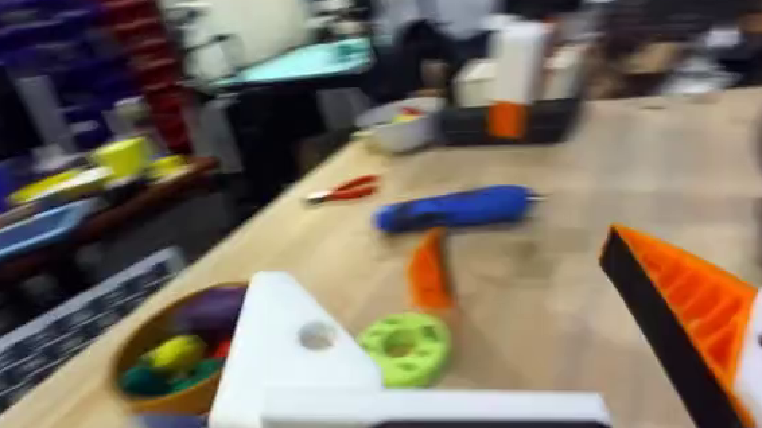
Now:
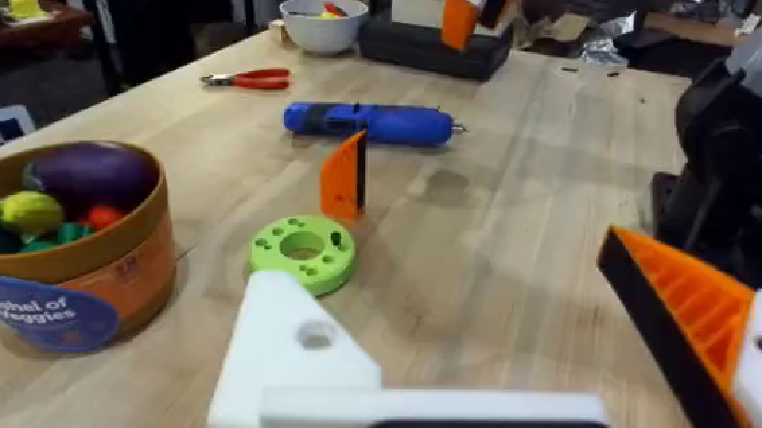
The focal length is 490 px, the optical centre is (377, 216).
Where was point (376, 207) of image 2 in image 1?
[467, 292]
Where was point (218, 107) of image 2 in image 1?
[320, 222]
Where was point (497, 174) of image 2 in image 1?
[584, 234]
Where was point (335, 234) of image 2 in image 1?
[428, 328]
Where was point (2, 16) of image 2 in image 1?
[149, 179]
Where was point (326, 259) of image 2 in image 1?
[422, 352]
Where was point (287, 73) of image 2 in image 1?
[374, 178]
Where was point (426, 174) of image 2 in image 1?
[512, 248]
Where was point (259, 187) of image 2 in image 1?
[360, 291]
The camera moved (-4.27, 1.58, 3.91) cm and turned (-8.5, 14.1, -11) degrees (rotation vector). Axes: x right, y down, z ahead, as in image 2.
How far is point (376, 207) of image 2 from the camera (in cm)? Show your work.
Match in image 1: (467, 292)
Lens distortion: small
Without the rotation = (467, 292) rotated by (8.5, -14.1, 11) degrees = (337, 222)
Parallax in x = 337 - 376 = -39 px
Pixels from centre = 337 - 377 = -40 px
Depth = (focal length * move right - pixels from centre * move ahead) / parallax = (490 * (-4.27) - (-40) * 3.91) / (-39) = (-2092.3 - (-156.4)) / (-39) = -1935.9 / (-39) = 49.6 cm
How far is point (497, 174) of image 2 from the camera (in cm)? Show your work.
Match in image 1: (584, 234)
Lens distortion: small
Without the rotation = (584, 234) rotated by (8.5, -14.1, 11) degrees = (454, 188)
Parallax in x = 454 - 497 = -43 px
Pixels from centre = 454 - 377 = 77 px
Depth = (focal length * move right - pixels from centre * move ahead) / parallax = (490 * (-4.27) - 77 * 3.91) / (-43) = (-2092.3 - 301.07) / (-43) = -2393.37 / (-43) = 55.7 cm
